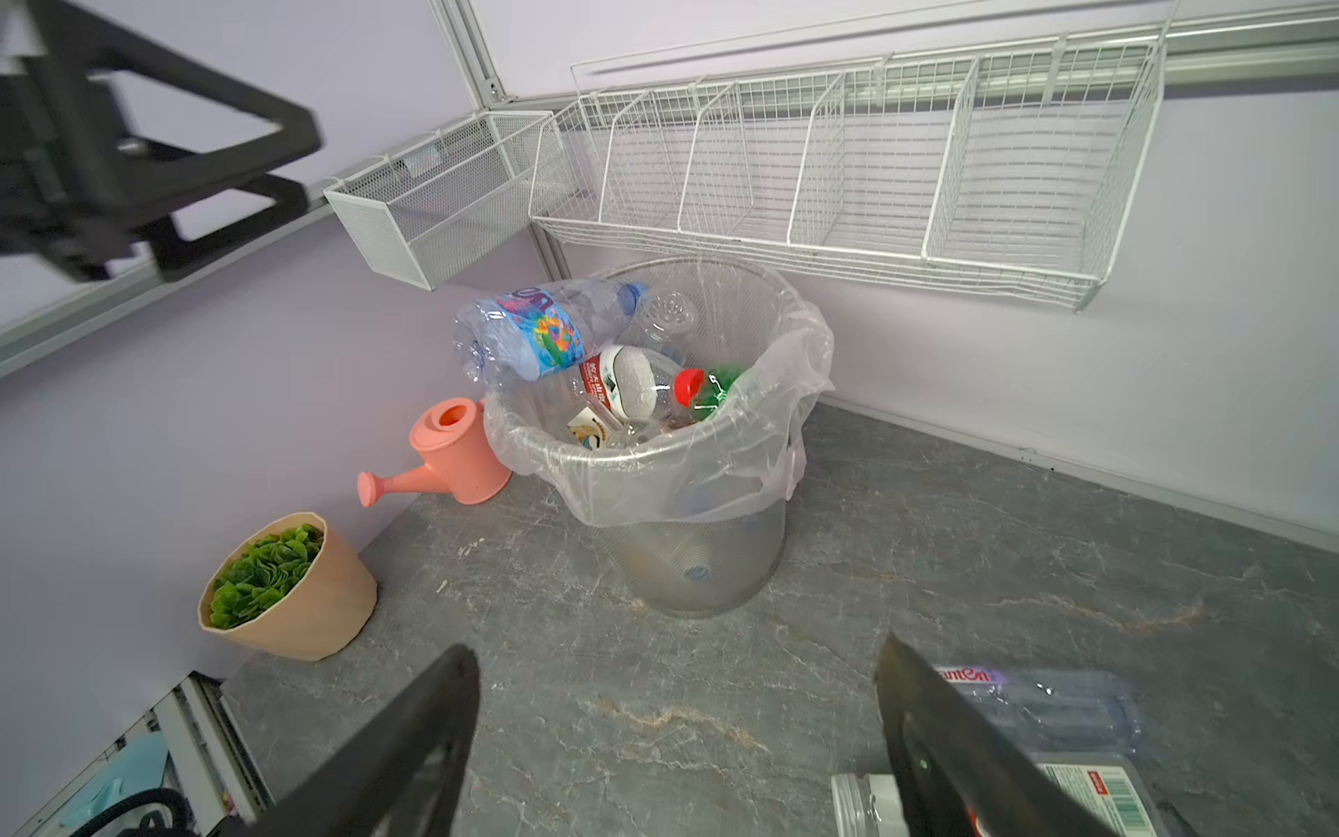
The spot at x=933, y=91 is 14.6 inches above the floor.
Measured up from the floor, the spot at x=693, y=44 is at 16.7 inches.
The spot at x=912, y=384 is 1.7 inches above the floor.
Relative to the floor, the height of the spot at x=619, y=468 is 11.0 inches.
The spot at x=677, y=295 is 9.9 inches above the floor.
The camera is 19.9 inches above the floor.
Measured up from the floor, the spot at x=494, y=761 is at 0.0 inches.
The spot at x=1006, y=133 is 13.1 inches above the floor.
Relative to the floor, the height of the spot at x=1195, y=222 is 10.4 inches.
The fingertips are 16.0 inches off the floor.
